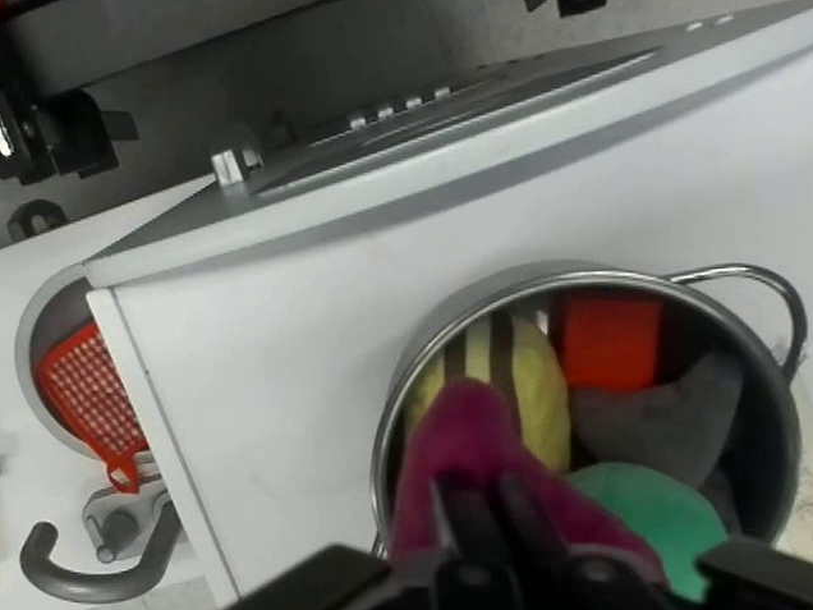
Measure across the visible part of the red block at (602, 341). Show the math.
True size ≈ 3.1 cm
Opposite edges: (556, 339), (660, 344)
Size in the image = √((660 − 556)² + (344 − 339)²) = 104 px
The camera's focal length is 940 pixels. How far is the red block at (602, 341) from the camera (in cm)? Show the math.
Distance = focal length × true size ÷ size in the image = 940 × 3.1 ÷ 104 = 28.0 cm
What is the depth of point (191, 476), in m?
0.338
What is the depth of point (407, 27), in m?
0.978
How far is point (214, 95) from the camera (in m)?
1.014
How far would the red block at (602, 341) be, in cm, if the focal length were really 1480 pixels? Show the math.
Distance = focal length × true size ÷ size in the image = 1480 × 3.1 ÷ 104 = 44.1 cm
